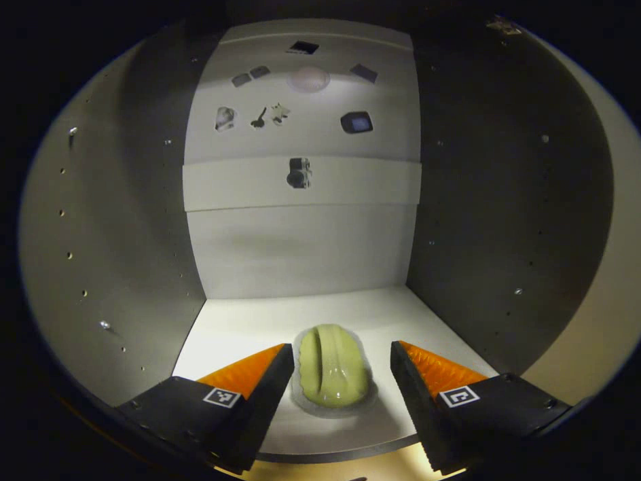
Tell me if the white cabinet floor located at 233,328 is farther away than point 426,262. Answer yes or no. no
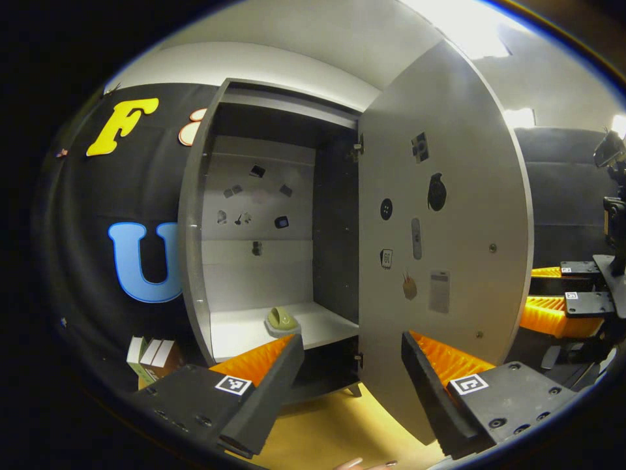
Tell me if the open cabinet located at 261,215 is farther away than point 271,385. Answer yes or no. yes
